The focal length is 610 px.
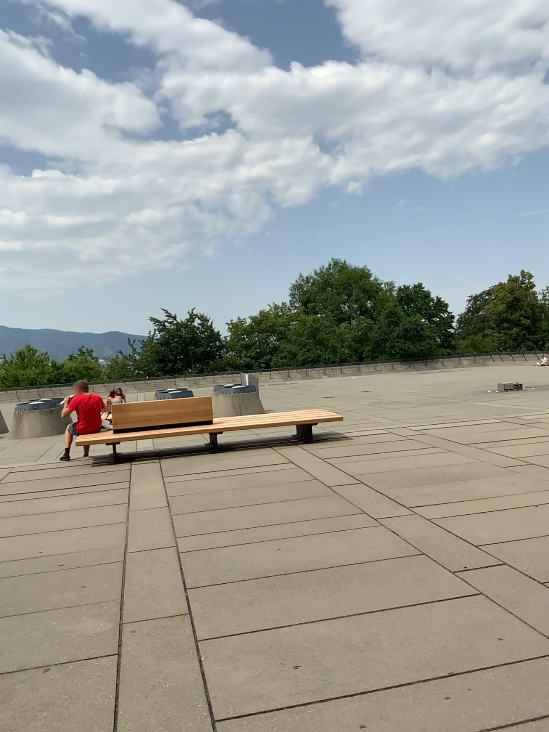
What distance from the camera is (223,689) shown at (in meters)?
2.74

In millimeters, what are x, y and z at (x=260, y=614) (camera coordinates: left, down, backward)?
(87, 1419, -3447)

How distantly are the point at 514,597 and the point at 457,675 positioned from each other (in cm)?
91

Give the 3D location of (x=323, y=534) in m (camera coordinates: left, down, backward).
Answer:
(-0.37, 1.35, -4.80)

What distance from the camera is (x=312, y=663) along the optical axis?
290cm

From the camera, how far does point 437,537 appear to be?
4.55 meters

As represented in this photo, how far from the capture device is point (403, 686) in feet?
8.75

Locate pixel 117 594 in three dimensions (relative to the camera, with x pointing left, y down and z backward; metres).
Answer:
(1.00, 1.46, -3.87)

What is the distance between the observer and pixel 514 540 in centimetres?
436

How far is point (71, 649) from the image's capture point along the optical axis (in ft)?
10.5

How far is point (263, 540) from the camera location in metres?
4.75

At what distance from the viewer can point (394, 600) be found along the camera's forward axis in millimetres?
3531

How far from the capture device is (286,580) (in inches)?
155

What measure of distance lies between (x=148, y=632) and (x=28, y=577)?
1344mm
